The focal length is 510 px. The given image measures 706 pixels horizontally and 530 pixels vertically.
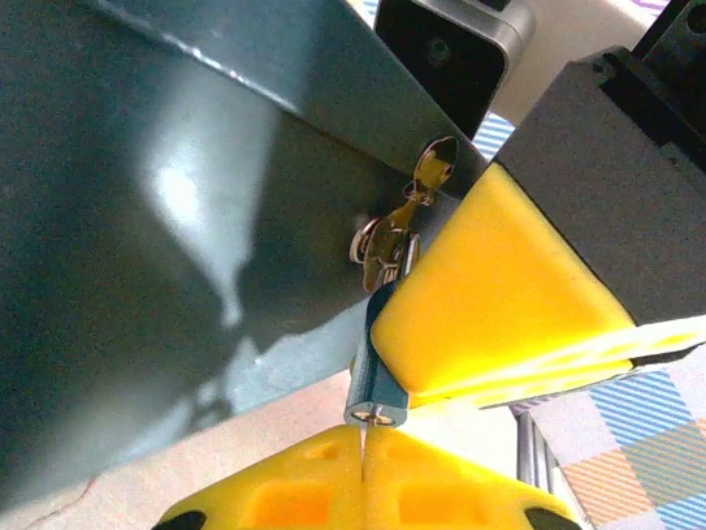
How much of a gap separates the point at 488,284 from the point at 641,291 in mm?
23

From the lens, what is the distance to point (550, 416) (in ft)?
2.054

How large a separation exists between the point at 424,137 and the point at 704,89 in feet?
0.196

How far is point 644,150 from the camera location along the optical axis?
90mm

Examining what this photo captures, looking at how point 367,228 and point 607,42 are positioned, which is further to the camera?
point 607,42

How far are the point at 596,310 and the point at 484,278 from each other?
0.017m

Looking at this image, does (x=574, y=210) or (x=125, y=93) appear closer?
(x=125, y=93)

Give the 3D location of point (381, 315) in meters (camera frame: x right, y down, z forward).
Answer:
(0.005, 0.009, 0.090)

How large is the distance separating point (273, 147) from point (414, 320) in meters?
0.036

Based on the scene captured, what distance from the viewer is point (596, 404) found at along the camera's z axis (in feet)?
1.988

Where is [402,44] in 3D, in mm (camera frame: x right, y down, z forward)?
(14, -64, 148)

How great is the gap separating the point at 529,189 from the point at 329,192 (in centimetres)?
3.4

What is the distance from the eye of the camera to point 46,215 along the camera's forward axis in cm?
5.6

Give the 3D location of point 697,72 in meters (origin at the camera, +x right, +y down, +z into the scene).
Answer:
(0.071, -0.040, 0.103)

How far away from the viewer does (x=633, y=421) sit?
59.7 centimetres

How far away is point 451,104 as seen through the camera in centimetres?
15.6

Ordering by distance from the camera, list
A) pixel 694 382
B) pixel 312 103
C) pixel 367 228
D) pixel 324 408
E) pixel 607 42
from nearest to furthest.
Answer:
pixel 312 103
pixel 367 228
pixel 607 42
pixel 324 408
pixel 694 382

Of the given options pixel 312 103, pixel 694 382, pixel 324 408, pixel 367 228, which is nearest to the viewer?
pixel 312 103

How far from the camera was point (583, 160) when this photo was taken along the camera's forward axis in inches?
3.38

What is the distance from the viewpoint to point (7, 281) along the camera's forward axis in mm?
56

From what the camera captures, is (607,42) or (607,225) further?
(607,42)

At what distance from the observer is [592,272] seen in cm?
7.7

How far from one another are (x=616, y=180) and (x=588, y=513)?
0.686 meters
